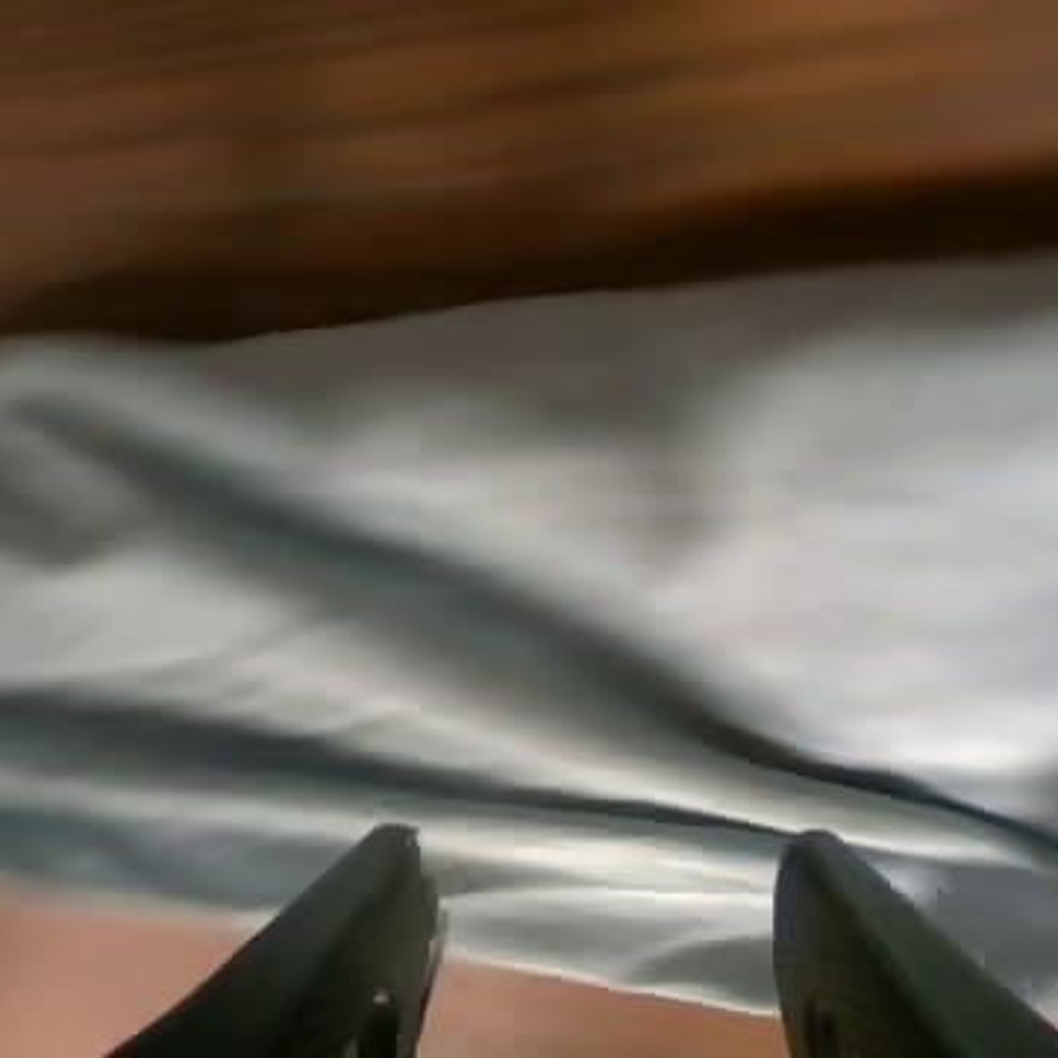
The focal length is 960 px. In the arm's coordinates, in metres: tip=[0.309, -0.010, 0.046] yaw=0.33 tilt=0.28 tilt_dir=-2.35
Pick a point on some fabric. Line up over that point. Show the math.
Fabric: at (618, 583)
Going straight down, the gripper lands at: (697, 568)
Offset right in the image ≈ -0.012 m
Offset up in the image ≈ -0.005 m
Image right, in the arm's axes = (cos(yaw), sin(yaw)) = (cos(0.33), sin(0.33)) = (0.946, 0.324)
Image up, in the arm's axes = (-sin(yaw), cos(yaw)) = (-0.324, 0.946)
Move = offset right × image right + offset up × image up = -0.012 × (0.946, 0.324) + (-0.005) × (-0.324, 0.946) = (-0.010, -0.009) m
Target = tip + move = (0.309, -0.010) + (-0.010, -0.009) = (0.299, -0.019) m
Length of the move = √((-0.010)² + (-0.009)²) = 0.013 m
Lined up to begin with (within 0.02 m)? 0.013 < 0.02, so yes
